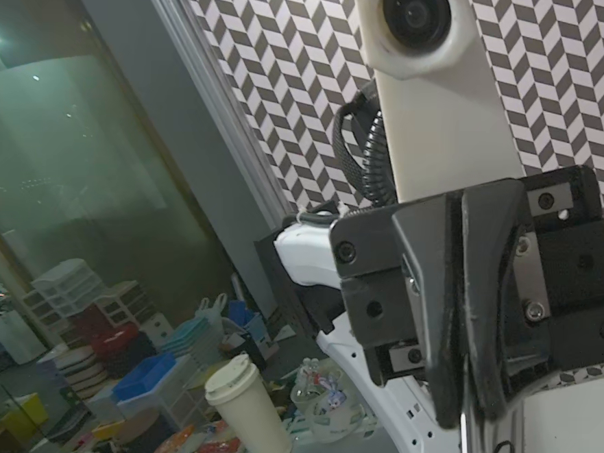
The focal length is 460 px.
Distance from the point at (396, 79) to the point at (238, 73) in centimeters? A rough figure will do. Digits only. 62
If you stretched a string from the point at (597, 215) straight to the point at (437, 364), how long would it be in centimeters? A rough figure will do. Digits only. 9
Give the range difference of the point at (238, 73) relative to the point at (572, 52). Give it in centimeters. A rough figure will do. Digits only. 22
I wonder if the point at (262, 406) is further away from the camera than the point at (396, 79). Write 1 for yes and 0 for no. 1
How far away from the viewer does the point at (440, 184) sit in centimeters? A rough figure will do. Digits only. 17
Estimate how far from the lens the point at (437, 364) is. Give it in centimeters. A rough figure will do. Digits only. 11
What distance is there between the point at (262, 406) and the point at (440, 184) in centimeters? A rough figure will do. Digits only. 76
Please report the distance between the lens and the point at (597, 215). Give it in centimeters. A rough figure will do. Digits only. 15
